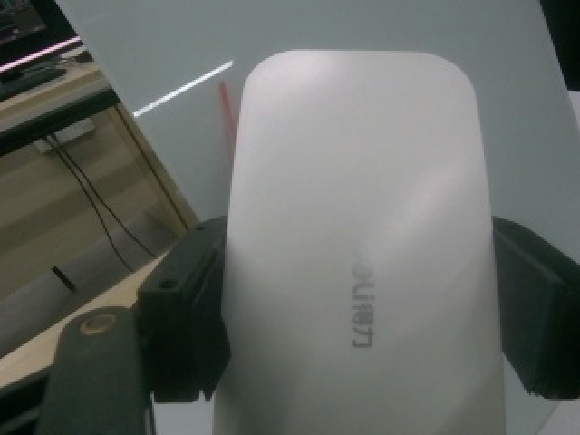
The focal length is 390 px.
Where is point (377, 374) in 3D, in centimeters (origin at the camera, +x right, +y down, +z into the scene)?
(1.8, 3.3, 8.0)

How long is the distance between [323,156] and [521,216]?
6.31 inches

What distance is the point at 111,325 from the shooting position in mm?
67

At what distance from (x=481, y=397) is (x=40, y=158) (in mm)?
1352

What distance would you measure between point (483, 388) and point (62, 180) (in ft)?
4.50

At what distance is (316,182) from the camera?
0.09m

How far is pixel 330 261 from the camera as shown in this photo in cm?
8.4

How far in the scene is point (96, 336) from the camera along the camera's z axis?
0.06m

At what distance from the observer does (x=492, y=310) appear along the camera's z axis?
8.3 cm

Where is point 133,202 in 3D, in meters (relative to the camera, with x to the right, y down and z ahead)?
(-0.543, -0.054, 1.399)

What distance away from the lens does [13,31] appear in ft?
4.50

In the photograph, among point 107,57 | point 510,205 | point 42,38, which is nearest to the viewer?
point 107,57

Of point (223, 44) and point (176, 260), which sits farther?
point (223, 44)

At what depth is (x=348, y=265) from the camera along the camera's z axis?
3.28 inches

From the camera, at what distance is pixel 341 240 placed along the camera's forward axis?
0.08 meters

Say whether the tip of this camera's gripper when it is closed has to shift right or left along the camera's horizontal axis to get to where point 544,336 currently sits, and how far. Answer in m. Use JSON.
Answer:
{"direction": "right", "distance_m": 0.029}

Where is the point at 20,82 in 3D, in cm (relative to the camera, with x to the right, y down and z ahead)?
(-77.7, -39.1, 117.5)

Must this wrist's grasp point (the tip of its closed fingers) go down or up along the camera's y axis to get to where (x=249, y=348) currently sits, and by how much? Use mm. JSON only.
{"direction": "down", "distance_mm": 22}

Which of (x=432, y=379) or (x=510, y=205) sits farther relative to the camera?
(x=510, y=205)

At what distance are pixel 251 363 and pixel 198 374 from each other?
0.02 m

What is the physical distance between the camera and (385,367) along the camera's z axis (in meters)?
0.08

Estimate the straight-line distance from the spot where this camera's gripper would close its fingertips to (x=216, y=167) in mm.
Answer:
54

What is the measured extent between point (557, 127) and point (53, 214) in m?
1.36

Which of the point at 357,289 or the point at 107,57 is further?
the point at 107,57

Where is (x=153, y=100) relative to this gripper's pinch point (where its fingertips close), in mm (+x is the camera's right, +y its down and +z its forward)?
(-61, -43, 15)

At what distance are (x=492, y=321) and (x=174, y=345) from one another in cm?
6.5

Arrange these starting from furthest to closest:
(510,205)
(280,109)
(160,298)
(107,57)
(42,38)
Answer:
(42,38)
(510,205)
(107,57)
(280,109)
(160,298)
